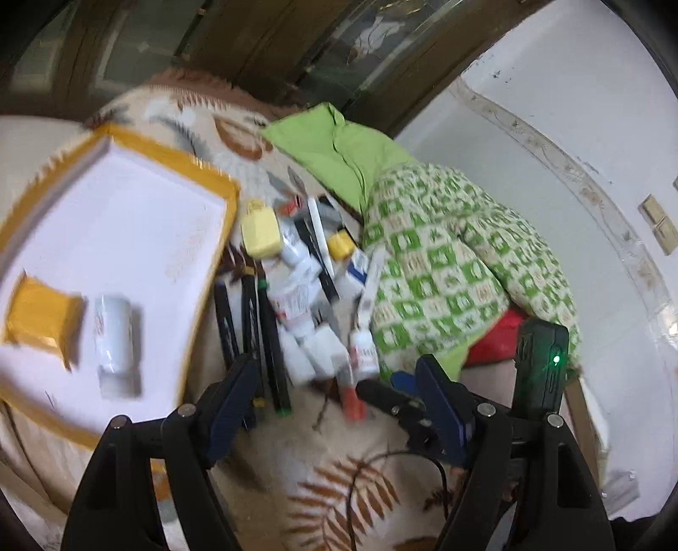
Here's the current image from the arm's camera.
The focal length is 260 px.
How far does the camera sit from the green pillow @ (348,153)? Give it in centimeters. 57.0 centimeters
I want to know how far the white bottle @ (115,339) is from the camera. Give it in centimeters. 13.5 centimeters
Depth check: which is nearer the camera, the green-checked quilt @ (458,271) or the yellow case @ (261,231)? The yellow case
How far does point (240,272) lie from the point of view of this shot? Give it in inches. 11.2 inches
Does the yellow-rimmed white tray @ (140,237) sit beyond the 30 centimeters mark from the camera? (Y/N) N
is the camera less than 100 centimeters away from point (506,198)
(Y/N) Y
